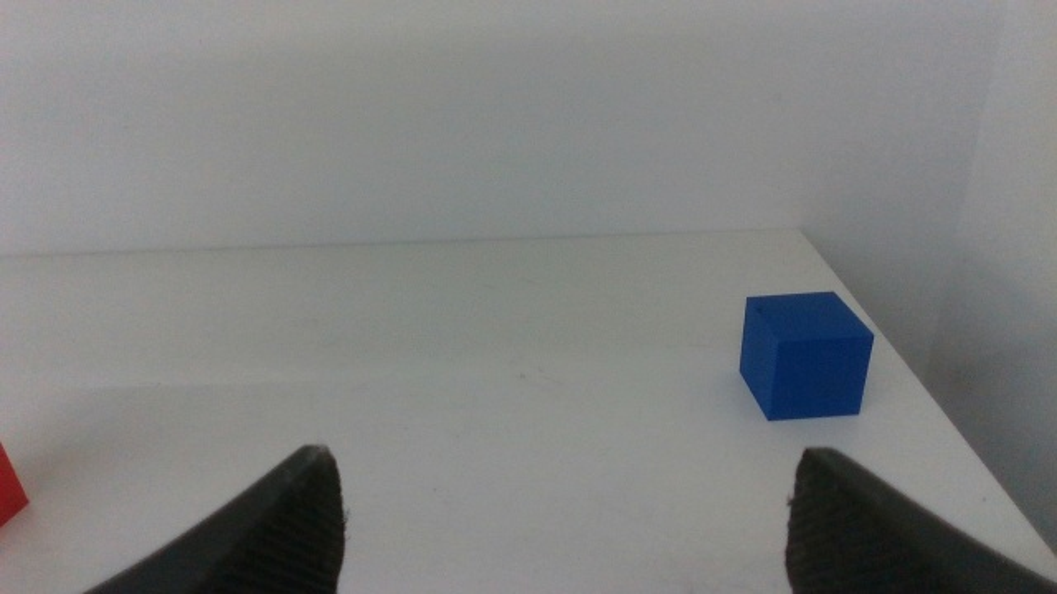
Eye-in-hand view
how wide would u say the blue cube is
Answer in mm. 69 mm.
